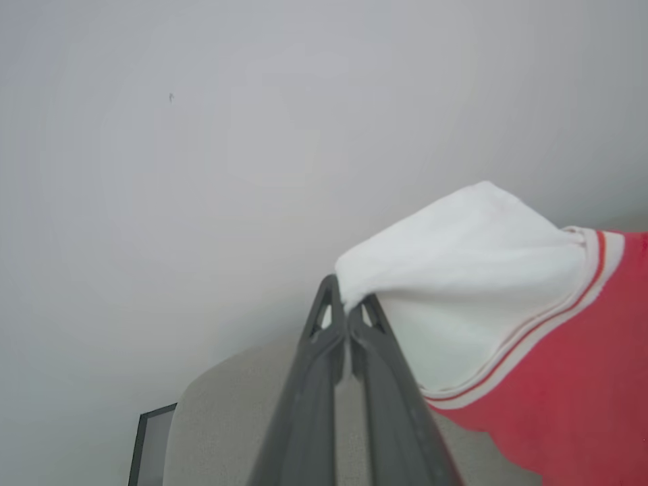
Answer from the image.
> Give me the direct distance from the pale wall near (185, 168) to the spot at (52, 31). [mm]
178
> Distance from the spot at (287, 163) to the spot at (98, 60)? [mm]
222
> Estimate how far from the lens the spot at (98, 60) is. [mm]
334
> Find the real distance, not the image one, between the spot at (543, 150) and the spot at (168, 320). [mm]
640
